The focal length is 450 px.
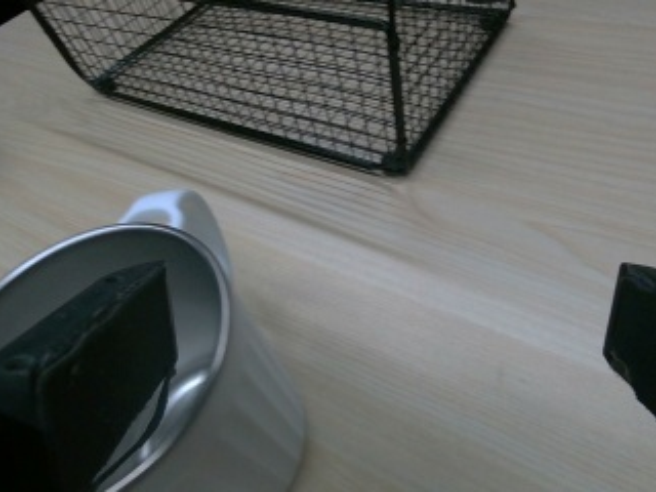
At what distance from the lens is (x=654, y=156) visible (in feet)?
0.813

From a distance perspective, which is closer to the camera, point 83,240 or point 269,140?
point 83,240

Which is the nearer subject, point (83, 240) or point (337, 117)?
point (83, 240)

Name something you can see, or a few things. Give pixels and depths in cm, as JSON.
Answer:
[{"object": "mug", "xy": [244, 408], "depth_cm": 13.2}]

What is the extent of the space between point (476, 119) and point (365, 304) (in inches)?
6.14

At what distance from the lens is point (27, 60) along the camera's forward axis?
490mm

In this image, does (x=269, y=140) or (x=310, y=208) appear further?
(x=269, y=140)

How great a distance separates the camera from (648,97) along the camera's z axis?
0.277 m

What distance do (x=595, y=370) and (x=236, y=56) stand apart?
36.8 centimetres

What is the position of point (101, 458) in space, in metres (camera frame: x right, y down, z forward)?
(-0.033, 0.031, 0.066)

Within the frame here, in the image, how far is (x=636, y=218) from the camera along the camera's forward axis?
0.741 ft

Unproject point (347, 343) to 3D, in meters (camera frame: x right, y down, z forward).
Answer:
(0.010, 0.047, 0.217)

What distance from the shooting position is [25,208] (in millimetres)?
334

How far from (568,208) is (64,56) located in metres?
0.411

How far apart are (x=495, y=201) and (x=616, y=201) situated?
0.209 feet

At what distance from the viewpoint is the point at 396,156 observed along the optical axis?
0.271 metres

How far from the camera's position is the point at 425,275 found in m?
0.231

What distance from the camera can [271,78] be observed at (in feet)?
1.208
